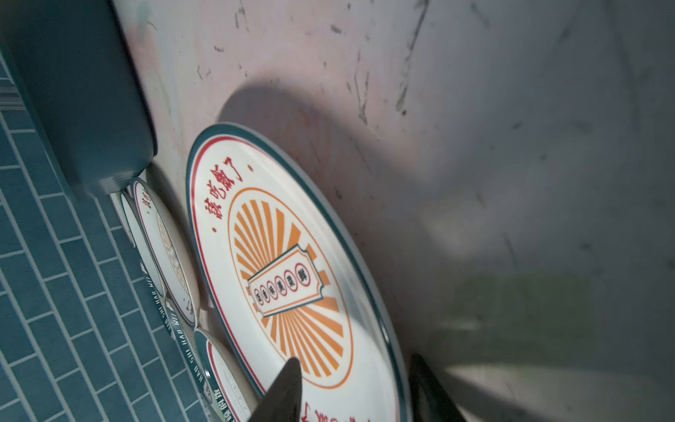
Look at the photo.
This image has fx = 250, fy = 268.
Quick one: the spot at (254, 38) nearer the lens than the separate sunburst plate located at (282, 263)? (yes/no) Yes
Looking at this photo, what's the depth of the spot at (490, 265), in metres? 0.063
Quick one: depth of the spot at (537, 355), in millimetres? 60
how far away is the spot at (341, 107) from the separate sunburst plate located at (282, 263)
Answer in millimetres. 81
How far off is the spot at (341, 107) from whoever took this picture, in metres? 0.086
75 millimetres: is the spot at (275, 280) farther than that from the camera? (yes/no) Yes
